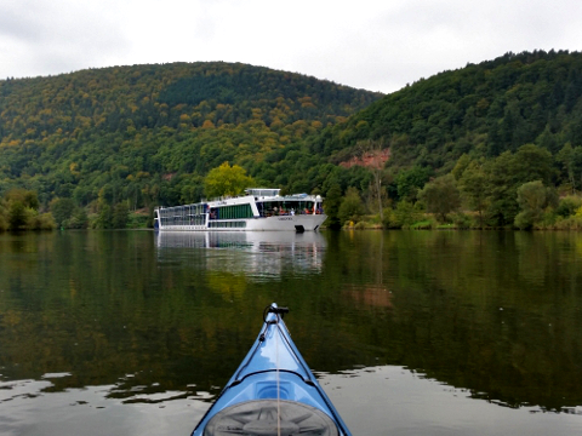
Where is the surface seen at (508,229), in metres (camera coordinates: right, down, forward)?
(29.34, 1.56, 78.10)

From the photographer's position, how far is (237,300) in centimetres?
1455

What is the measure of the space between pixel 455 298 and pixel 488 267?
373 inches

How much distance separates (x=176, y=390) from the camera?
289 inches

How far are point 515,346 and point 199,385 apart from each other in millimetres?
5669

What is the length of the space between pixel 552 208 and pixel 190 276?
6525cm

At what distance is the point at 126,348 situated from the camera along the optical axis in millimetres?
9593

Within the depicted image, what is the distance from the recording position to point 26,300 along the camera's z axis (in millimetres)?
14743

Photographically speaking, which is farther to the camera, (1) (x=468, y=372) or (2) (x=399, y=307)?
(2) (x=399, y=307)

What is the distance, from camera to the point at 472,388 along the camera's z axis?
305 inches

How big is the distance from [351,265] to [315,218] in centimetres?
5144

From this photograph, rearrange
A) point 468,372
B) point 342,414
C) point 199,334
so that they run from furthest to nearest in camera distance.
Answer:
1. point 199,334
2. point 468,372
3. point 342,414

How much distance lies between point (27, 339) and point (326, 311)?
21.1ft

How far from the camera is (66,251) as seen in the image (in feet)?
119

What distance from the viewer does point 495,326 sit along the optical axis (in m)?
11.7

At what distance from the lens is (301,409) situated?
4951 millimetres

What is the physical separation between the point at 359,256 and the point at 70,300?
1805 centimetres

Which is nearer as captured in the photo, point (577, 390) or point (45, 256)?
point (577, 390)

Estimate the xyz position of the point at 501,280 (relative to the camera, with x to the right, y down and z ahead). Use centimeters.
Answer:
(697, 208, 1919)

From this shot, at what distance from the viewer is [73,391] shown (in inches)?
288

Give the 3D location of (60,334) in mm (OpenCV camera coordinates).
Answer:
(-4481, 2272, 10702)

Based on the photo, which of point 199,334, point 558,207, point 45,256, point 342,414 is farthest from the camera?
point 558,207

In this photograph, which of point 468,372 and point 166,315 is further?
point 166,315
